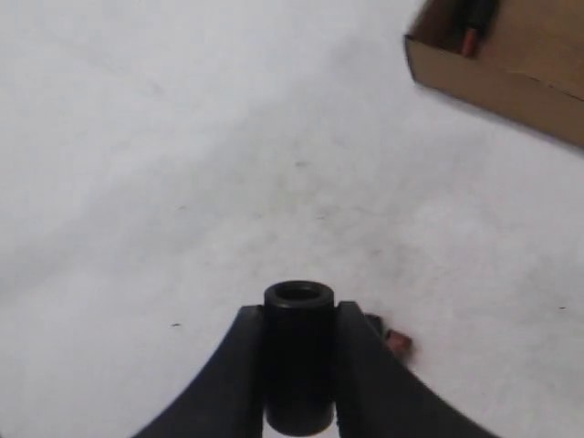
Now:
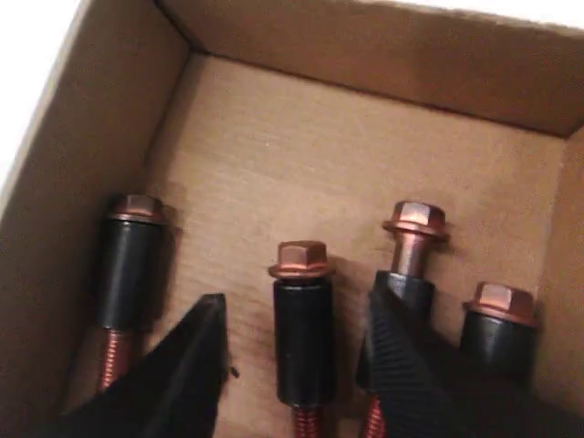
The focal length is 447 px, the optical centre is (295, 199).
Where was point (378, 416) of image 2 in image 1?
on the gripper
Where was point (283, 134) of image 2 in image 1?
out of view
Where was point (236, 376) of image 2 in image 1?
on the gripper
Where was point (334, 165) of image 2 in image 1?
out of view
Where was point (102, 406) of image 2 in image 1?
on the gripper
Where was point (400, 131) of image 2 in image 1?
out of view
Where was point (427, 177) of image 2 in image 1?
out of view
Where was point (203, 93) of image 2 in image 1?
out of view
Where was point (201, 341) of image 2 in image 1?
on the gripper
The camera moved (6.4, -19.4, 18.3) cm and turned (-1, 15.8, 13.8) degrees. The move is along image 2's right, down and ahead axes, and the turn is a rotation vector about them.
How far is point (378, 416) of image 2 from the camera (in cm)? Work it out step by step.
In image 1: it moves with the camera, so can't triangulate
Depth ≈ 7.8 cm
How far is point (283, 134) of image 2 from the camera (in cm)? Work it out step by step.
In image 1: out of view, so can't triangulate
Depth ≈ 15.7 cm
